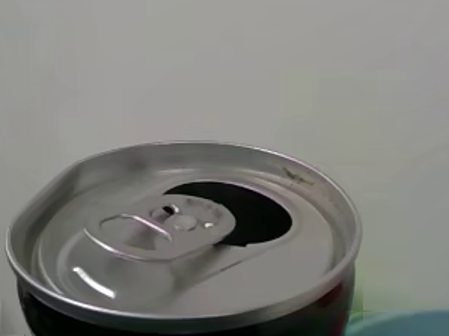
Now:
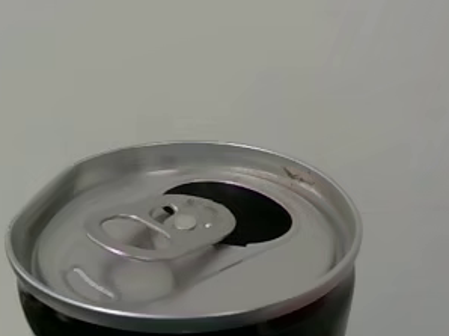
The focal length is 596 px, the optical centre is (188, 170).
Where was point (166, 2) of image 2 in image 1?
[365, 34]
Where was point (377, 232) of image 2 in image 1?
out of view
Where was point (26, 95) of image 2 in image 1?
[265, 91]
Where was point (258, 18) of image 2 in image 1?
[423, 45]
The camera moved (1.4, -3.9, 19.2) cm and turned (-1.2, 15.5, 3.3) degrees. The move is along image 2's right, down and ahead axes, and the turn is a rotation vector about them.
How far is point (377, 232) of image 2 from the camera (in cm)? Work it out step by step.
Match in image 1: out of view, so can't triangulate
Estimated depth ≈ 24.2 cm
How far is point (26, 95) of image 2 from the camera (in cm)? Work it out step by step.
Match in image 1: (265, 91)
Lens distortion: small
With the camera's turn undone = (265, 91) rotated by (1.2, -15.5, -3.3) degrees = (98, 78)
Disparity in x = 98 - 26 = 72 px
Pixels from centre = 98 - 188 = -90 px
Depth = (focal length * move right - pixels from centre * move ahead) / disparity = (596 * 1.4 - (-90) * 19.2) / 72 = (834.4 - (-1728)) / 72 = 2562.4 / 72 = 35.6 cm
